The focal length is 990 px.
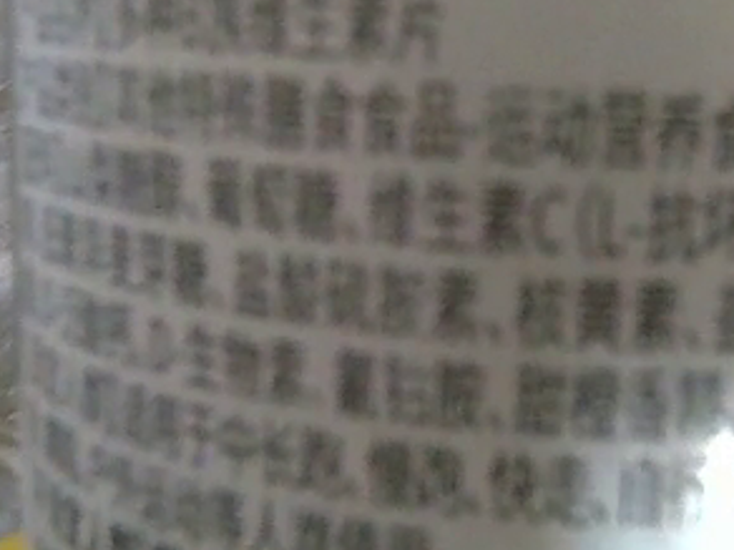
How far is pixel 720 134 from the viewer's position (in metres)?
0.040

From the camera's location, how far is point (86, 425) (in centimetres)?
5.2

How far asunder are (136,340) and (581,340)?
0.070 feet

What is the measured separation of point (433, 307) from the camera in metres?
0.043

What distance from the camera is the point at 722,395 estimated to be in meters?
0.042

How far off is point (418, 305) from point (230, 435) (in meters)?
0.011

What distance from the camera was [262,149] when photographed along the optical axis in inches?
1.74

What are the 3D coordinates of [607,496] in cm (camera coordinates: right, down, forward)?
(1.0, 0.9, 4.2)

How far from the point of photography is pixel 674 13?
0.039 metres

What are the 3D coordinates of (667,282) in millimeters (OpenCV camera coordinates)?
(13, 0, 41)

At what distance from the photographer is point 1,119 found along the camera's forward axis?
0.393 meters

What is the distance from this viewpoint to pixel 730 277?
0.133 feet

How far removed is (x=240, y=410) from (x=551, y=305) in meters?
0.015

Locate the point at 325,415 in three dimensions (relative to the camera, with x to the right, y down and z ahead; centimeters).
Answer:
(-0.2, 0.6, 4.5)

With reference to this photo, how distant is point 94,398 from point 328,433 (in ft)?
0.044

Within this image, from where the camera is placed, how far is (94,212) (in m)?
0.050

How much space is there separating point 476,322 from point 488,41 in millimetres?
12
